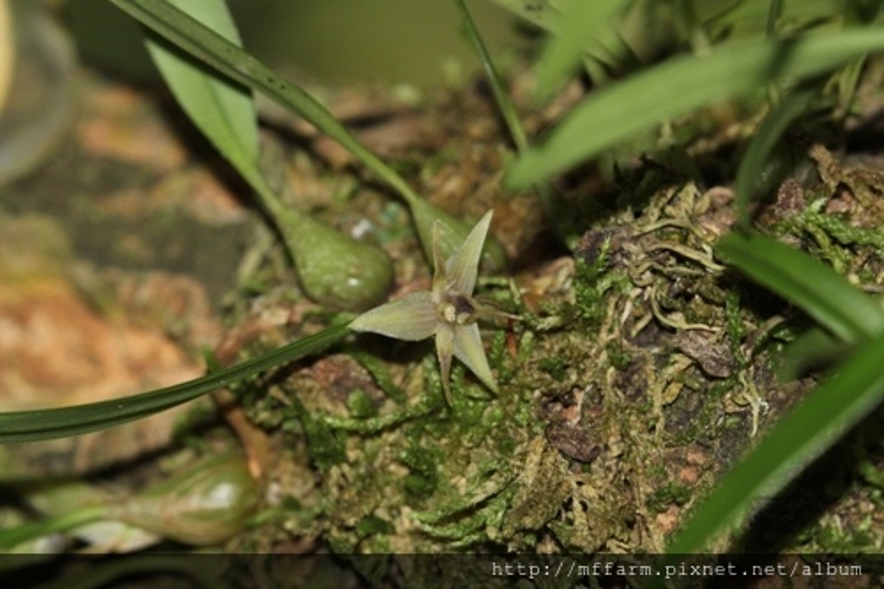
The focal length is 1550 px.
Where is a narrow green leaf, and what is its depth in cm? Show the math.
Location: (766, 149)
Opposite edges: (738, 220), (800, 91)
Size in pixels = √((800 - 738)² + (220 - 91)²) = 143 px
True size ≈ 1.3 cm
Depth = focal length × true size / size in pixels = 1550 × 1.3 / 143 = 14.1 cm
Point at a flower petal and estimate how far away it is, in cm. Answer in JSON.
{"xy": [402, 319], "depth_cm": 16.5}
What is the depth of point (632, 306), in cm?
16.9
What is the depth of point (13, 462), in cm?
21.5
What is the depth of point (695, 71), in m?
0.130
